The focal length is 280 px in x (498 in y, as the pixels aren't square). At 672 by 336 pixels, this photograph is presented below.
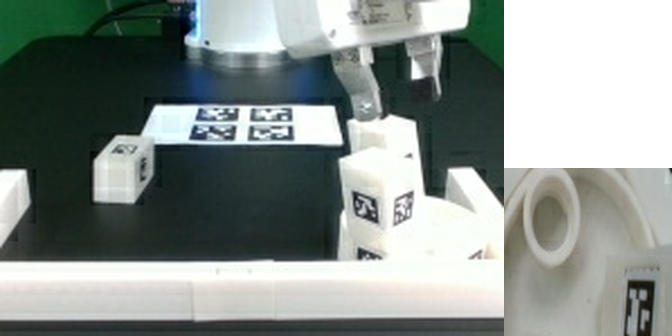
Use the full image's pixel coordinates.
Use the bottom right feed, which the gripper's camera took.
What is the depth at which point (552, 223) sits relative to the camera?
181mm

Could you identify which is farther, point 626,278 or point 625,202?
point 625,202

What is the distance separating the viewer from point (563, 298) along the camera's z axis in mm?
176

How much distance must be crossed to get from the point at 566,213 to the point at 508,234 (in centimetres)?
3.8

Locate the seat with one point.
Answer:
(513, 294)

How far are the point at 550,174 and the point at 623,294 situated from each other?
0.055 m

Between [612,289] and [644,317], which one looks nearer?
[644,317]

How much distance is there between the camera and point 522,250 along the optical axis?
17.2 centimetres

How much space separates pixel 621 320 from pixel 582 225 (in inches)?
2.06

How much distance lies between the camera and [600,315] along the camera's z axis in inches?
7.15

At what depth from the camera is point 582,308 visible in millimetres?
179

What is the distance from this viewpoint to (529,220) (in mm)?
155

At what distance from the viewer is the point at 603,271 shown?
0.603 ft

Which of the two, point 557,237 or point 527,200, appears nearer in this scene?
point 527,200

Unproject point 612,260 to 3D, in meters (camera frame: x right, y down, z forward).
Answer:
(0.014, 0.003, 0.159)

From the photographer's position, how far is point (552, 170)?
0.521ft

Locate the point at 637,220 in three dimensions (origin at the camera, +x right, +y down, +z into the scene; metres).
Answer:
(0.029, -0.010, 0.173)
